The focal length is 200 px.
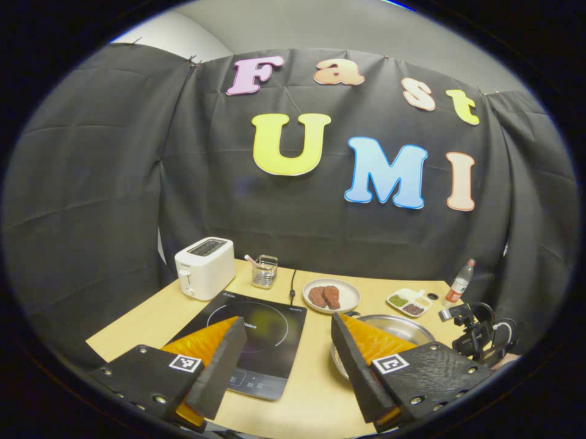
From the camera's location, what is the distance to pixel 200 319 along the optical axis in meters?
0.409

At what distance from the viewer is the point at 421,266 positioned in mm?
813

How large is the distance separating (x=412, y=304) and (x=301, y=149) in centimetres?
85.4

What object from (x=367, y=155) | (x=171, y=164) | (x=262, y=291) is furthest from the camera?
(x=171, y=164)

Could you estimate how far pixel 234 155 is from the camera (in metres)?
0.840

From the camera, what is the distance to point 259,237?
35.68 inches

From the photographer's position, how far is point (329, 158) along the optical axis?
78.6 centimetres

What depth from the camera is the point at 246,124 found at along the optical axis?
804 millimetres

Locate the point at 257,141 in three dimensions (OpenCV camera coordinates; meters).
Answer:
(-0.160, -0.401, 0.809)

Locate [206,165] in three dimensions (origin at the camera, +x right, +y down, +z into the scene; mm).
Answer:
(-431, -308, 869)

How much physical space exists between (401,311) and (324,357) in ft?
1.192

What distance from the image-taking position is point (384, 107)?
0.686 m

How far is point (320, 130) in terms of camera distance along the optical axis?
29.76 inches

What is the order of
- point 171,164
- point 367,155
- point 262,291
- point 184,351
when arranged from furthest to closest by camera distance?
point 171,164
point 367,155
point 262,291
point 184,351

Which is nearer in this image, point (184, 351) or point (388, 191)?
point (184, 351)

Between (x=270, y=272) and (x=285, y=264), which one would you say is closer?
(x=270, y=272)

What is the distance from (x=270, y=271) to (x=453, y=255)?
0.951 metres

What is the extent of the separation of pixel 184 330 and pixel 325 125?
966mm

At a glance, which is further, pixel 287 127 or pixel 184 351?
pixel 287 127

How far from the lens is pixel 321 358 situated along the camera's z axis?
14.65 inches

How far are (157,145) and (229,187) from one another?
1.684 feet

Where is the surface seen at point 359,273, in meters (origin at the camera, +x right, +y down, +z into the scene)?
(0.322, 0.295, 0.873)

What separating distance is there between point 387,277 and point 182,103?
155.3 centimetres
